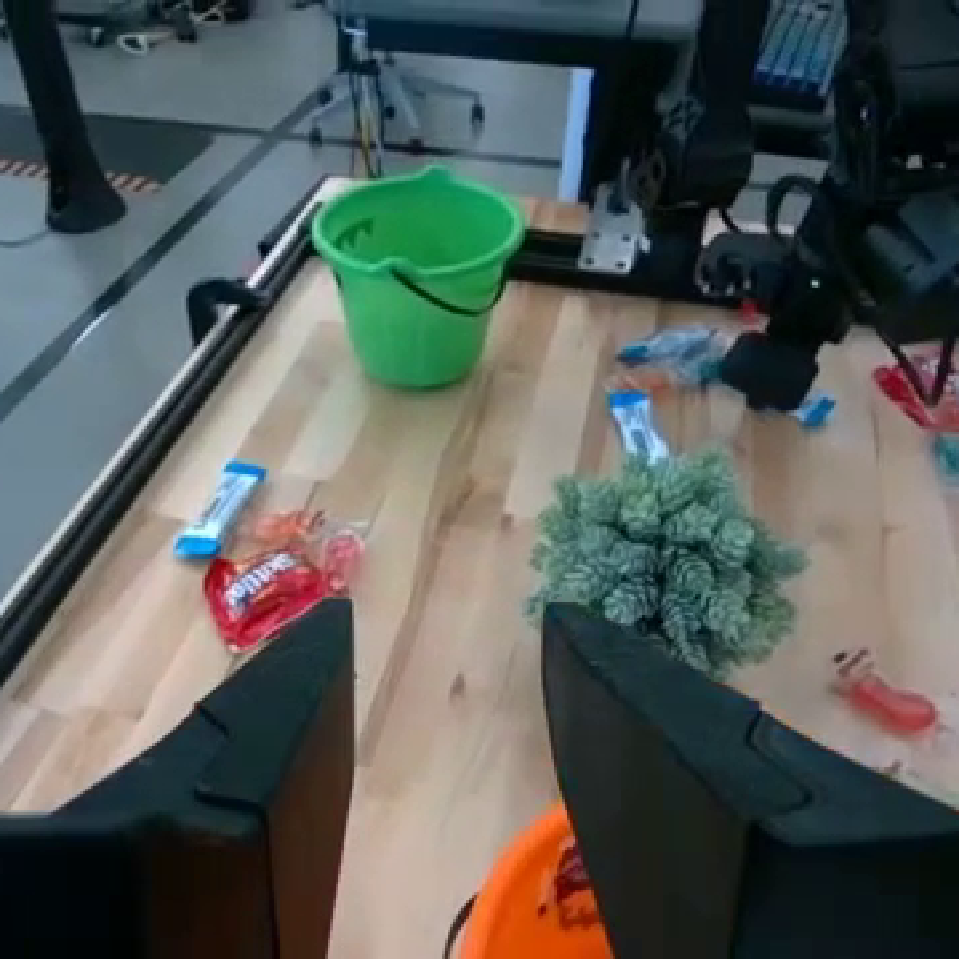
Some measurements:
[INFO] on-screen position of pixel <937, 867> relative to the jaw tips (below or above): Below.
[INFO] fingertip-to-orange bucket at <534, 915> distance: 11.3 in.
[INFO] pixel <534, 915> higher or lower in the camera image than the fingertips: Lower.
